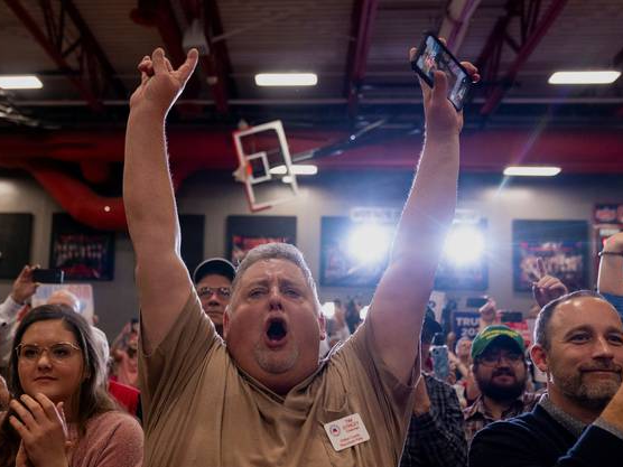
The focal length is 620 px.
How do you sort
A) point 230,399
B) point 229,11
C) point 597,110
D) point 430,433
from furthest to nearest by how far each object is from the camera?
point 597,110 → point 229,11 → point 430,433 → point 230,399

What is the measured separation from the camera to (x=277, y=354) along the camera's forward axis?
4.85 feet

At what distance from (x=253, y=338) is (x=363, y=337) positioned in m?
0.27

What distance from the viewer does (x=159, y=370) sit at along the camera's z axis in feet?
4.75

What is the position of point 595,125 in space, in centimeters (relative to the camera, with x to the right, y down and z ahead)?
(355, -134, 785)

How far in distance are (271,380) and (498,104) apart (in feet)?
22.0

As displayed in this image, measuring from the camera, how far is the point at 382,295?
1524mm

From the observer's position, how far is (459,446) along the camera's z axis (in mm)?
2454

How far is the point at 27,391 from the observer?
6.45ft

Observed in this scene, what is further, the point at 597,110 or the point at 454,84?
the point at 597,110

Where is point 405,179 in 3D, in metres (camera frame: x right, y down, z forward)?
(1.33, -0.77, 8.92)

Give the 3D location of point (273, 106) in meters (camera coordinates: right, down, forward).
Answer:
(-0.51, -1.72, 8.47)

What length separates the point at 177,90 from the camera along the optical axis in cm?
158

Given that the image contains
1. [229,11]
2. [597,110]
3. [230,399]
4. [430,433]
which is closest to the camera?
[230,399]

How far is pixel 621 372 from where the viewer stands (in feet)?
5.88

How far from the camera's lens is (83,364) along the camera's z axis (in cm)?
206

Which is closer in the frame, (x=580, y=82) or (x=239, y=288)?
(x=239, y=288)

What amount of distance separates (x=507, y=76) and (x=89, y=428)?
6.19m

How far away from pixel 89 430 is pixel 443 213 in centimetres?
127

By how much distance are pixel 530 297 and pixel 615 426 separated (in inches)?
301

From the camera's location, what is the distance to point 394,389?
58.1 inches

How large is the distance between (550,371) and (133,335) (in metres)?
5.04

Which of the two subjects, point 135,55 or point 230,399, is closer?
point 230,399
